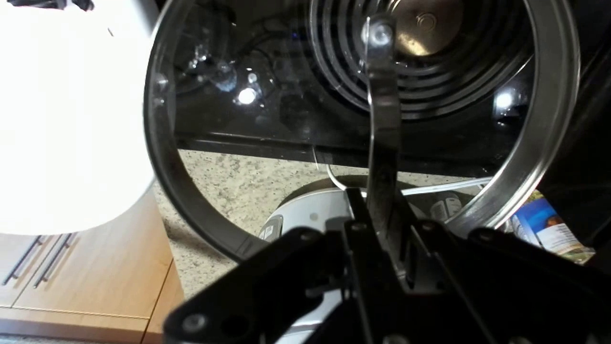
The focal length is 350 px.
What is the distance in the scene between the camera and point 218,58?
12.55 inches

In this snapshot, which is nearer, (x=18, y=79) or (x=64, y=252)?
(x=18, y=79)

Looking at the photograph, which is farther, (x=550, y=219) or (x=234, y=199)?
(x=234, y=199)

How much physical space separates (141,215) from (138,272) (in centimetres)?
22.7

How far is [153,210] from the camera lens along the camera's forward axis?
1.297m

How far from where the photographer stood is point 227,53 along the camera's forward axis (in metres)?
0.316

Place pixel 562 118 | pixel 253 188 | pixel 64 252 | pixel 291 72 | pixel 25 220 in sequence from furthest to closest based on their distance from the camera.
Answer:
pixel 64 252 > pixel 253 188 > pixel 291 72 > pixel 25 220 > pixel 562 118

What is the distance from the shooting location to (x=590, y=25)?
0.290m

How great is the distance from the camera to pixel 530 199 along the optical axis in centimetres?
44.9

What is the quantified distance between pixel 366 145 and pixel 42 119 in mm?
297

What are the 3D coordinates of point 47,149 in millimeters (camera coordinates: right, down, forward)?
(-202, -18, 272)

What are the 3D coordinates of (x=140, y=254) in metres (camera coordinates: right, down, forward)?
(-0.563, 0.275, 1.177)

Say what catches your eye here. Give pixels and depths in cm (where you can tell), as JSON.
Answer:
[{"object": "curved silvery-metal handle", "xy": [386, 124], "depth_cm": 14.3}, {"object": "round clear-glass lid", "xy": [329, 114]}]

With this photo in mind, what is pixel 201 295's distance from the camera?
0.092 m

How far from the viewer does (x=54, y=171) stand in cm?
26.4

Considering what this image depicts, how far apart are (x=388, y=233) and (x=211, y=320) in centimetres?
9.6

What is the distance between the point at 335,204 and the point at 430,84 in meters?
0.177

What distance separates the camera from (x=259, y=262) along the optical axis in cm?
10.6
